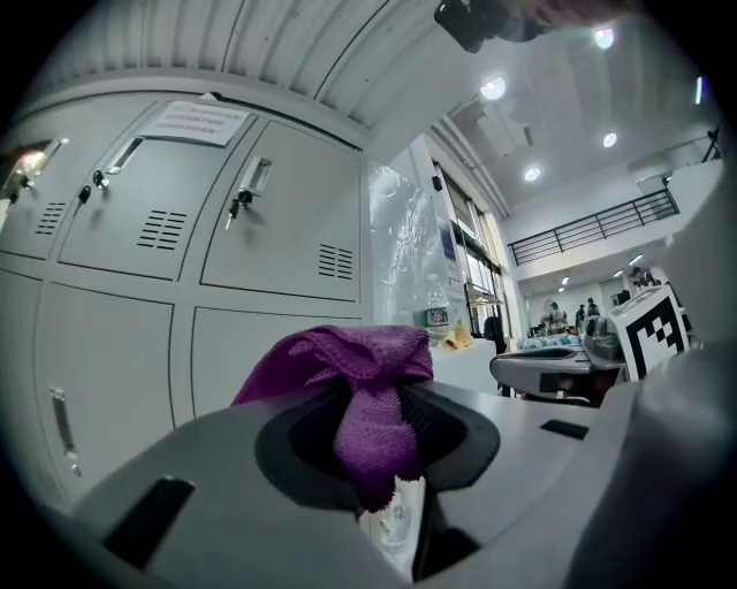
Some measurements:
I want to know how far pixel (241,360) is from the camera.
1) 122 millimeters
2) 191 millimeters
2
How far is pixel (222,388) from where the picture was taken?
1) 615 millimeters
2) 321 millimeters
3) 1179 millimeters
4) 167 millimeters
4
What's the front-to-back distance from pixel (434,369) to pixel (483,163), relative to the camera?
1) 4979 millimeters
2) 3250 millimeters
2
